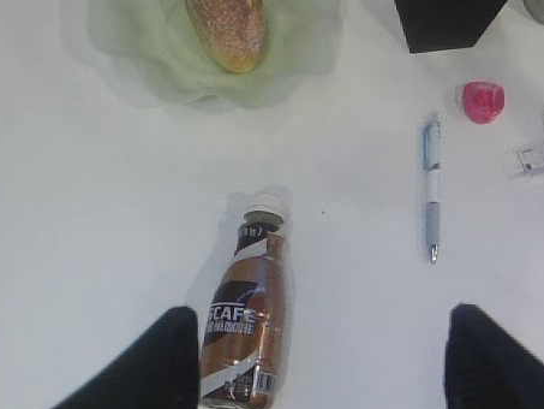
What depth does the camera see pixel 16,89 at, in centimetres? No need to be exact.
52 cm
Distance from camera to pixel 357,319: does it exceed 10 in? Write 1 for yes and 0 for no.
1
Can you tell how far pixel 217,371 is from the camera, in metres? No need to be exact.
0.41 m
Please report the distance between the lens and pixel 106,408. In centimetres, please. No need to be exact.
8 cm
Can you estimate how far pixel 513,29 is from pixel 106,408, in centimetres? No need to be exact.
63 cm
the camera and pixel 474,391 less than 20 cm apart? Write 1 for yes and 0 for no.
1
